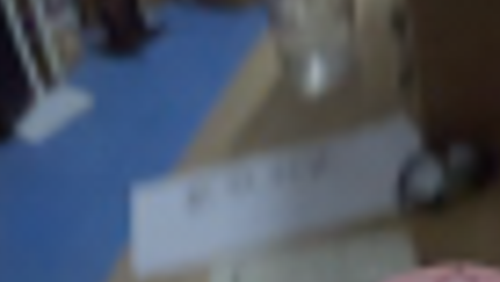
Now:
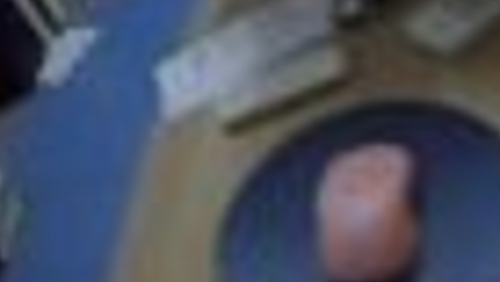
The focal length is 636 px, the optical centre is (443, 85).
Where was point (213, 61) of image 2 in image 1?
[215, 207]
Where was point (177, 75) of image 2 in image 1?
[161, 212]
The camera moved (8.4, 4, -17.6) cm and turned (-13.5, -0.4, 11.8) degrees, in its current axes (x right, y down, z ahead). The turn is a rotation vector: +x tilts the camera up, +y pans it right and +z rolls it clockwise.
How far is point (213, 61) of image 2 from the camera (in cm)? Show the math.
Match in image 1: (215, 207)
Lens distortion: too large to triangulate
Depth ≈ 60.1 cm
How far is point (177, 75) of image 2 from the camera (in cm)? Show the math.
Match in image 1: (161, 212)
Lens distortion: too large to triangulate
Depth ≈ 59.8 cm
